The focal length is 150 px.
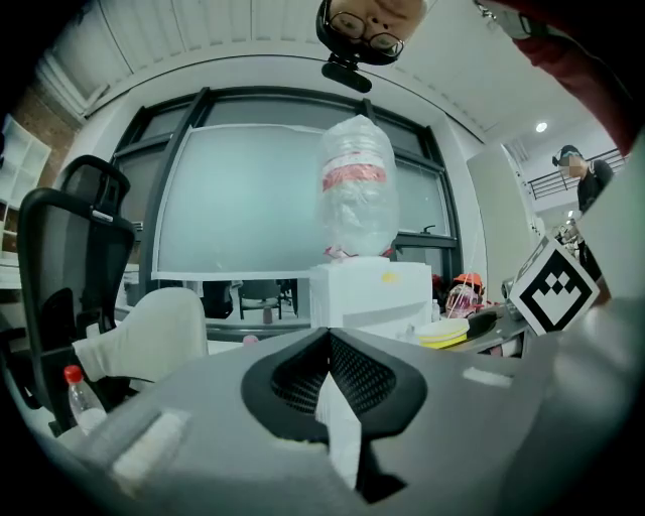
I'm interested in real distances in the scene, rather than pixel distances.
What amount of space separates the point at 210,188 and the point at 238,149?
1.247ft

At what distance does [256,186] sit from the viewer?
956mm

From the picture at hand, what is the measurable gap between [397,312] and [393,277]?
0.312ft

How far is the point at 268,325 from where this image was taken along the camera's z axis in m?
0.97

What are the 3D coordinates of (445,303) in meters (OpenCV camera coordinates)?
(1.073, 0.431, 1.111)

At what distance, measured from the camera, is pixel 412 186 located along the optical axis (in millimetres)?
1275

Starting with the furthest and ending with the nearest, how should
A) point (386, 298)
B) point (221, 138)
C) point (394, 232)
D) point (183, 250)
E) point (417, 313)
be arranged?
point (221, 138) > point (183, 250) > point (394, 232) > point (417, 313) > point (386, 298)

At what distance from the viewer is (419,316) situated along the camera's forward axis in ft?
1.19

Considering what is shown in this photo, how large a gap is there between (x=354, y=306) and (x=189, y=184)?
1.32 m

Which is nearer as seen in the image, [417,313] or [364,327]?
[364,327]

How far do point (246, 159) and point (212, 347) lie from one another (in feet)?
4.14

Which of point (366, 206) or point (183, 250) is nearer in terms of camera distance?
point (366, 206)

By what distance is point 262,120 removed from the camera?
110.1 centimetres

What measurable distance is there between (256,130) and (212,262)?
1097 millimetres

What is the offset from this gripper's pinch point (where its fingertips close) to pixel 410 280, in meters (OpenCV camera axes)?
(0.199, 0.008, 0.227)

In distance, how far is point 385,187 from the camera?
1.322 feet

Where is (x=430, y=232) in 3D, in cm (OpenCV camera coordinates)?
(99.6, -21.7, 126.0)

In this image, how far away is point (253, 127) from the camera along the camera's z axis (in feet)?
3.22

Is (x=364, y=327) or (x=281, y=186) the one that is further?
(x=281, y=186)

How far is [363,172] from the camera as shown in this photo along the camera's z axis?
0.39m

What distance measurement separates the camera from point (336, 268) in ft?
1.00

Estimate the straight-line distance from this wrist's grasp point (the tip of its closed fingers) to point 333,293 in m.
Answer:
0.19

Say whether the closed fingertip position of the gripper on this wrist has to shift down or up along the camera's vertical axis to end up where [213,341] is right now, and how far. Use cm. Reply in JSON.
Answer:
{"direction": "down", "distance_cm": 47.1}

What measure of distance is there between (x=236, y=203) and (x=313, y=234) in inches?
22.58

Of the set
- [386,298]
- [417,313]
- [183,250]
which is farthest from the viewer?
[183,250]

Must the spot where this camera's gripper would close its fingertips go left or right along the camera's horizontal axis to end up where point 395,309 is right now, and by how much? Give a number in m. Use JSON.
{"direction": "right", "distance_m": 0.161}

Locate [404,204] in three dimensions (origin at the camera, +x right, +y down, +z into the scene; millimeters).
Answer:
(705, -455, 1224)
